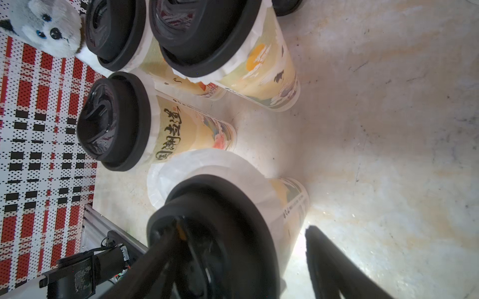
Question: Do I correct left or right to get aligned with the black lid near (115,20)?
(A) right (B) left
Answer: B

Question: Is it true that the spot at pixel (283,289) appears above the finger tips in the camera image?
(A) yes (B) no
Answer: B

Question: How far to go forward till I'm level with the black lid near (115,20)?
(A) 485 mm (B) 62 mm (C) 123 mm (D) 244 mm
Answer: C

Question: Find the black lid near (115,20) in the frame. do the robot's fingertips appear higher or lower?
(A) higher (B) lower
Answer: B

